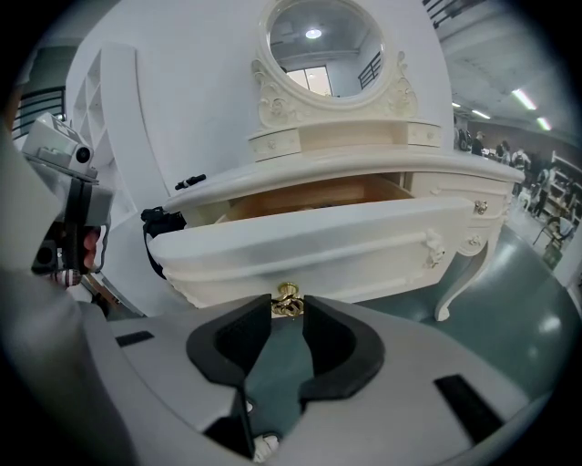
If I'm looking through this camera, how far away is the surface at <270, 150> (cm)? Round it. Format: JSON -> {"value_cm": 41}
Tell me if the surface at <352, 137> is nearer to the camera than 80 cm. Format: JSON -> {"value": true}
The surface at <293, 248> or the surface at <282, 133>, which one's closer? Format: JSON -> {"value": "surface at <293, 248>"}
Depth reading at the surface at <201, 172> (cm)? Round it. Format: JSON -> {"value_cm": 61}
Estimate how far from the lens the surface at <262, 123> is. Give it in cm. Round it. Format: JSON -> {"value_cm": 45}
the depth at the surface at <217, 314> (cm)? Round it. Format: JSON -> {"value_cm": 7}
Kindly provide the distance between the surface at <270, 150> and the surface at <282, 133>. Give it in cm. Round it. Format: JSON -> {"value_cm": 7}
